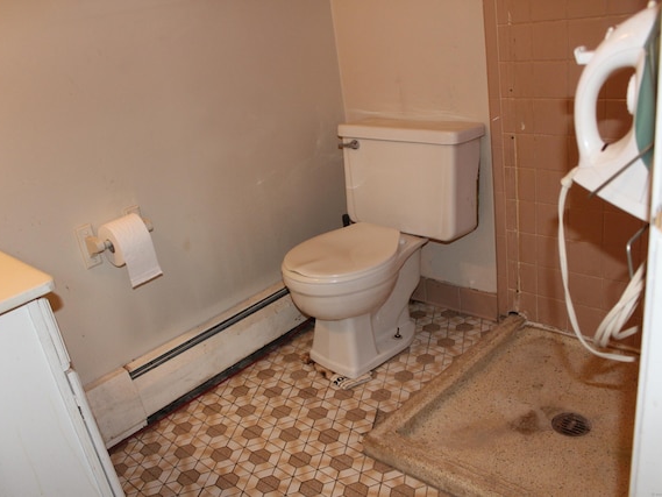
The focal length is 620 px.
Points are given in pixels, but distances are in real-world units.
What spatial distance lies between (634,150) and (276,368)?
5.78 ft

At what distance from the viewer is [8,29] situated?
5.31 ft

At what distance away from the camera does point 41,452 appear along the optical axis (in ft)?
4.04

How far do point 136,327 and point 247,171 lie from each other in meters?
0.67

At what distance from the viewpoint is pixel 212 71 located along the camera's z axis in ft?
6.89

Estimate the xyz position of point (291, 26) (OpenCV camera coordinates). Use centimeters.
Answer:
(-15, -82, 230)

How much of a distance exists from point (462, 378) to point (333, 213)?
92 centimetres

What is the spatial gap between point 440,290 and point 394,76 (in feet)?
2.84

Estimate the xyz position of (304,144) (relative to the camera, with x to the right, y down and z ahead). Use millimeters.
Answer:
(-105, -406, 2440)

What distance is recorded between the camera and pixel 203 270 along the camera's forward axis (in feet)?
7.22

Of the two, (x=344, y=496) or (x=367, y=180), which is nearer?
(x=344, y=496)

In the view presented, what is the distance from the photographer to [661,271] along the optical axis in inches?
26.7

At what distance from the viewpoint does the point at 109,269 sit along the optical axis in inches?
76.4

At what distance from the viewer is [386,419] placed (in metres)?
1.88

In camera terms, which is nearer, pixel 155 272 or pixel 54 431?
pixel 54 431

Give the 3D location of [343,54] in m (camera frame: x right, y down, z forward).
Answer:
(0.05, -0.77, 2.46)

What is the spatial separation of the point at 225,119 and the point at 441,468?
1.33 m

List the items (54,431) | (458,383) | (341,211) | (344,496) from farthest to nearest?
(341,211) > (458,383) > (344,496) > (54,431)

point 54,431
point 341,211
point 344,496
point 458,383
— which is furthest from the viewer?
point 341,211

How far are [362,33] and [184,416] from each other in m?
1.54

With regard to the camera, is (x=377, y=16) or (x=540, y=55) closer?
(x=540, y=55)

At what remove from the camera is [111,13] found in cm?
182

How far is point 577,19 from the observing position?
1794mm
